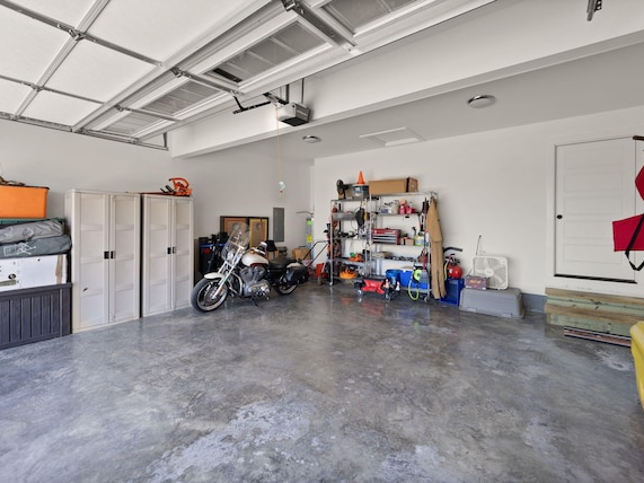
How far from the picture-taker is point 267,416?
2.11m

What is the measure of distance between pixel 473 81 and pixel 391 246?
373 centimetres

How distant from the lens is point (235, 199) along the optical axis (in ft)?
21.1

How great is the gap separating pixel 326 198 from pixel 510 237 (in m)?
3.74

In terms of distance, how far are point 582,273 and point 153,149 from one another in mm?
6964

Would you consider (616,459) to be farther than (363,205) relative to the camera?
No

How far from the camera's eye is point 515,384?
245 centimetres

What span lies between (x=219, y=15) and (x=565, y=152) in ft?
15.5

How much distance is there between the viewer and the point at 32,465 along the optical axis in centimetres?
175

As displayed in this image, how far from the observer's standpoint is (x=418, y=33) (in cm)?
219

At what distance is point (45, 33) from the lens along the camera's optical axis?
6.97 ft

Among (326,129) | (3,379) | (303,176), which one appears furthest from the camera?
(303,176)

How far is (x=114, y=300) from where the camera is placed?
13.7 ft

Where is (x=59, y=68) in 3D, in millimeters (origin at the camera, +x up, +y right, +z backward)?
(1443, -2184, -2578)

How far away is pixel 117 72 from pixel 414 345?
386cm

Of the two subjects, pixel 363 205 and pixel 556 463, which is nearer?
pixel 556 463

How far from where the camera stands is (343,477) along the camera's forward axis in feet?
5.19

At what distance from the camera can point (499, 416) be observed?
2041 mm

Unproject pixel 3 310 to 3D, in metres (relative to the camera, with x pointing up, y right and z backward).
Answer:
(-0.76, -3.47, -3.41)

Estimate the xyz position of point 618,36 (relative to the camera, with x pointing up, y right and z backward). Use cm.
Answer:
(138, 201, -194)

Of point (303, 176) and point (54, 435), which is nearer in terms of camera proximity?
point (54, 435)

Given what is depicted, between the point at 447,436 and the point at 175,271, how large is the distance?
4.28 metres

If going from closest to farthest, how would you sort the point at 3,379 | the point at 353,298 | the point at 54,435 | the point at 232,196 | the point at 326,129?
the point at 54,435 < the point at 3,379 < the point at 326,129 < the point at 353,298 < the point at 232,196
